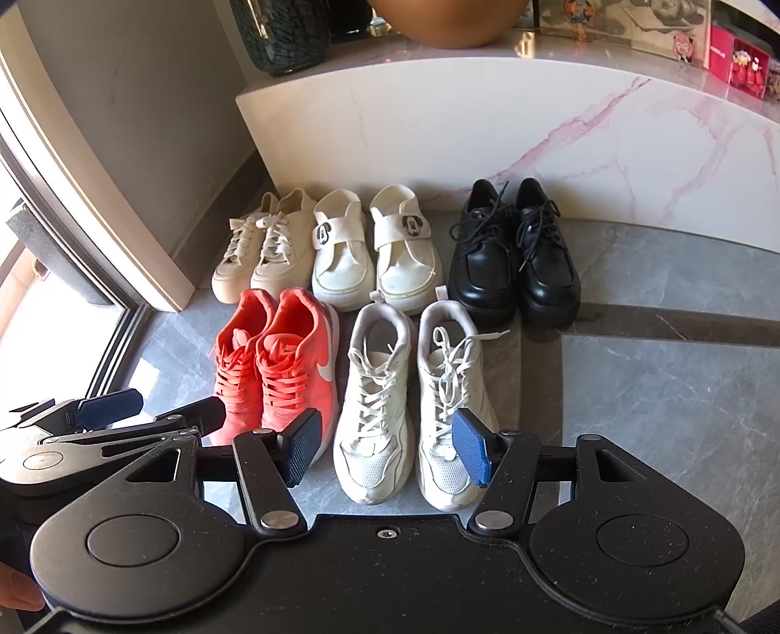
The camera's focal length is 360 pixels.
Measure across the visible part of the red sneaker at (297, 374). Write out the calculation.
Real size ≈ 9.6 cm
Edge pixels: (260, 374), (333, 374)
Apparent size = 333 − 260 = 73 px
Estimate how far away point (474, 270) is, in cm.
48.6
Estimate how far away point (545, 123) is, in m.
0.461
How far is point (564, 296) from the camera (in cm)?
44.6
